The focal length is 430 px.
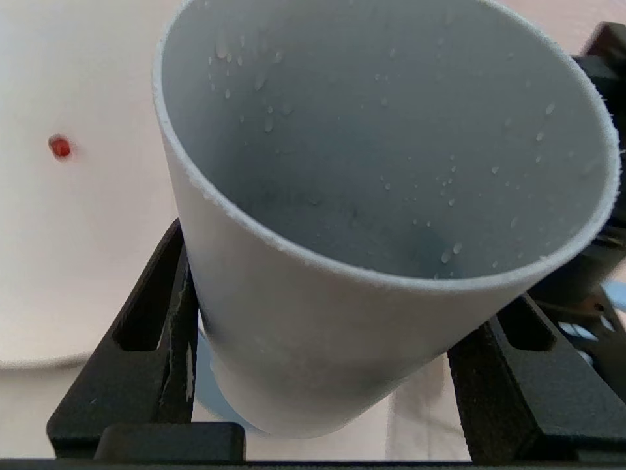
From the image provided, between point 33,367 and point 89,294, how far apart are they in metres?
0.061

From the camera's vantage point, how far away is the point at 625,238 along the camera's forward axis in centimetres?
37.1

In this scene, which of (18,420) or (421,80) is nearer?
(421,80)

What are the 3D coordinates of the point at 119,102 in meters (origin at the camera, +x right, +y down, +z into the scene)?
(-0.062, -0.042, 0.130)

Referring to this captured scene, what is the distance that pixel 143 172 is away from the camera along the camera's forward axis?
0.501 feet

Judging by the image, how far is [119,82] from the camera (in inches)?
4.94

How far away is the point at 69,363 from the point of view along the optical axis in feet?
0.698

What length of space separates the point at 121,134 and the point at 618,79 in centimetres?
32.8

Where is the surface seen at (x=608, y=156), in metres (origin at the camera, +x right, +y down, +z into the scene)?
(0.046, -0.012, 0.070)

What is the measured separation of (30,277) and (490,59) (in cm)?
18.7

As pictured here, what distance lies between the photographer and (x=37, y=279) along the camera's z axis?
17.4cm

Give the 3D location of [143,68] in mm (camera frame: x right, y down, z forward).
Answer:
(-53, -52, 127)

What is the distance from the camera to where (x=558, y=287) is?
40.1 cm

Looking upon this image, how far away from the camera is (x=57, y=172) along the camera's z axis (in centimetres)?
14.1

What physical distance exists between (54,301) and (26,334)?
3.0cm

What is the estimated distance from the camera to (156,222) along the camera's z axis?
6.84 inches

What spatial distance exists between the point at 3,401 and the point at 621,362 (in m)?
0.472

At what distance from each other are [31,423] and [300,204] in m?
0.173

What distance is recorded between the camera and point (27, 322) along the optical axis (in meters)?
0.192
